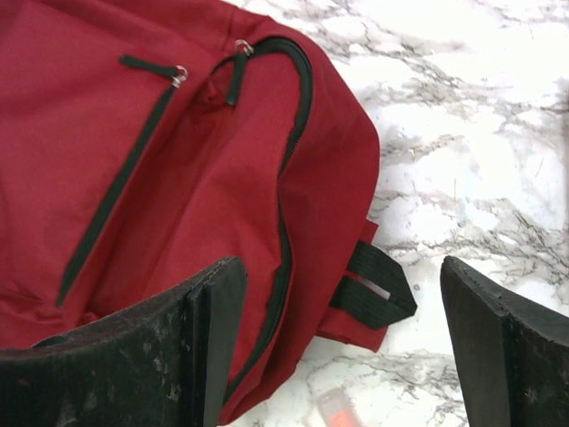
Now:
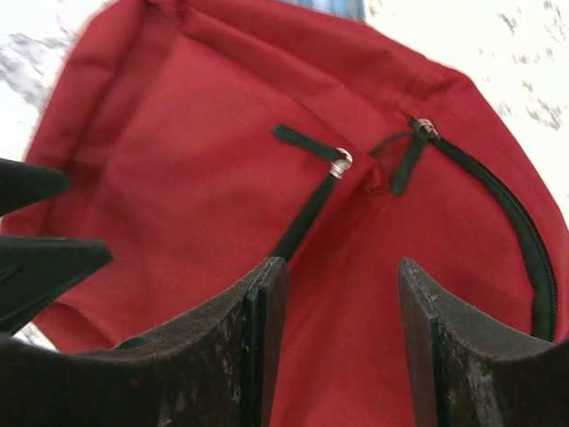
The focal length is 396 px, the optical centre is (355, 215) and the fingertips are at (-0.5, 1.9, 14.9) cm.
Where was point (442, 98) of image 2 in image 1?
[256, 34]
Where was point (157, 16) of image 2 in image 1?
out of view
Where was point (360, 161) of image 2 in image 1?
[196, 75]
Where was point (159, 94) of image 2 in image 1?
[11, 45]
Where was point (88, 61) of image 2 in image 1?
out of view
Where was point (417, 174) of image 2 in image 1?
[244, 84]
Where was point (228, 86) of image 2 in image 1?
[76, 36]
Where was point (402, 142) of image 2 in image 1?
[230, 65]
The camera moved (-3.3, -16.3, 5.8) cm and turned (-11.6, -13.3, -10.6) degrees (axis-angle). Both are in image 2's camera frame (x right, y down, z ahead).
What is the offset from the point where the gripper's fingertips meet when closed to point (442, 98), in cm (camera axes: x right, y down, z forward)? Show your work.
Match in image 1: (256, 34)
Lens distortion: small
With the camera's turn undone = (256, 34) rotated by (11.6, 13.3, 10.6) degrees = (389, -77)
Disparity in y = -77 - 98 = -175 px
Pixels from centre = -77 - 215 = -292 px
Depth = (focal length × move down - pixels from centre × move ahead) / disparity = (396 × (-16.3) - (-292) × 5.8) / (-175) = (-6454.8 - (-1693.6)) / (-175) = -4761.2 / (-175) = 27.2 cm
Right of the camera = (x - centre x) × depth / focal length = (442 - 355) × 27.2 / 396 = 6.0 cm
Down from the camera = (y - centre y) × depth / focal length = (98 - 215) × 27.2 / 396 = -8.0 cm
Offset = (right, down, depth) - fingertips = (6.0, -8.0, 27.2) - (-0.5, 1.9, 14.9) = (6.5, -9.9, 12.3) cm
Between the fingers? no
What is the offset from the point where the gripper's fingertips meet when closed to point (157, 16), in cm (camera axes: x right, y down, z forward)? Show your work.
Match in image 1: out of view, so can't triangulate
Depth by eye ≈ 26.2 cm
Right of the camera ≈ -13.2 cm
Down from the camera ≈ -13.3 cm
Offset = (right, down, depth) - fingertips = (-13.2, -13.3, 26.2) - (-0.5, 1.9, 14.9) = (-12.7, -15.2, 11.3) cm
Between the fingers? no
